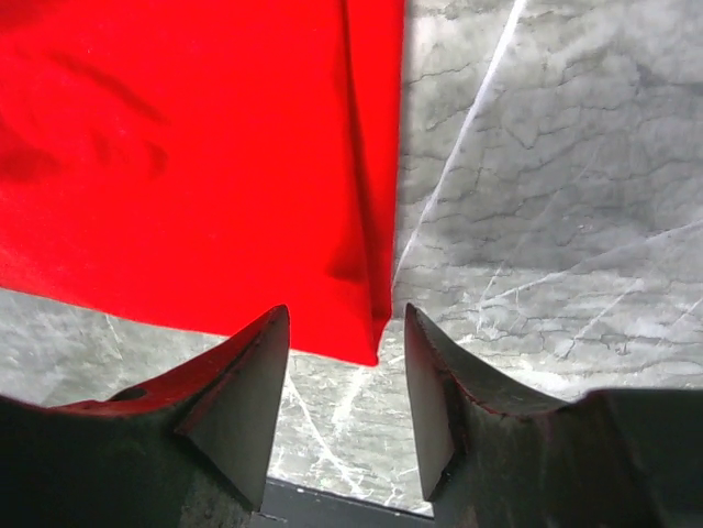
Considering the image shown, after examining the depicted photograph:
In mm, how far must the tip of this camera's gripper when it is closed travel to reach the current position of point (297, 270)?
31

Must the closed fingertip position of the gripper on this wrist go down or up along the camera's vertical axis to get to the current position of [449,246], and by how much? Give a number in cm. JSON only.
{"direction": "up", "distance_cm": 2.4}

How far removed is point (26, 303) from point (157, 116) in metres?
0.213

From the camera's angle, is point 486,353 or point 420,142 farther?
point 486,353

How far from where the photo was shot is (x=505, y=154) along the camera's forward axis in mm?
132

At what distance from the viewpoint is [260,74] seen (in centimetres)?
12.7

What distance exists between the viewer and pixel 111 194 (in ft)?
0.561

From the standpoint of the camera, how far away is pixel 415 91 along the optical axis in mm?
128

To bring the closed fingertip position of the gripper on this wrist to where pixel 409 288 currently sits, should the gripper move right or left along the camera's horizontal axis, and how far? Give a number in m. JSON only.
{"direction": "right", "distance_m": 0.025}

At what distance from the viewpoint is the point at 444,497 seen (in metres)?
0.078

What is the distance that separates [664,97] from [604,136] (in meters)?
0.016

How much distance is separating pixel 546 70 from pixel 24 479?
0.431ft

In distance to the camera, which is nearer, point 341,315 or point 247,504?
point 247,504

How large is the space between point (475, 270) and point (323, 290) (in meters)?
0.059

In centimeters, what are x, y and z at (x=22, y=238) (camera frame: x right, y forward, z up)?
(-15.4, 19.4, 1.1)

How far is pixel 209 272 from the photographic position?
7.24 inches

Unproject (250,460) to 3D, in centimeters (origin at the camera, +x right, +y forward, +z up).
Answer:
(-2.5, 9.9, -4.6)

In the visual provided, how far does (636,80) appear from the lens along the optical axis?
110 mm

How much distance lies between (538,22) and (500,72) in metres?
0.014

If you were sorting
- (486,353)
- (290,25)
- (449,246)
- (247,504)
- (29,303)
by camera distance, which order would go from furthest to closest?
(29,303) > (486,353) > (449,246) > (290,25) > (247,504)

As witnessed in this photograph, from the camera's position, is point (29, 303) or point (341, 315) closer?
point (341, 315)

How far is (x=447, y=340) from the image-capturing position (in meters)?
0.109

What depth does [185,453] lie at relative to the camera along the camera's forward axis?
0.064m

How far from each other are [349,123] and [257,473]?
9.9 cm

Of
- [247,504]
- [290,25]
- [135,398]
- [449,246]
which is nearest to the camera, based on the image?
[135,398]

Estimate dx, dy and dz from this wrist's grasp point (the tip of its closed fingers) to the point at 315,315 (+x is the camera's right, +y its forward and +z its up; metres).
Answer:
(-0.013, 0.028, -0.003)

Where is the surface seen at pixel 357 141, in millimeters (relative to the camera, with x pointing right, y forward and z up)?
(-1, 134, 37)
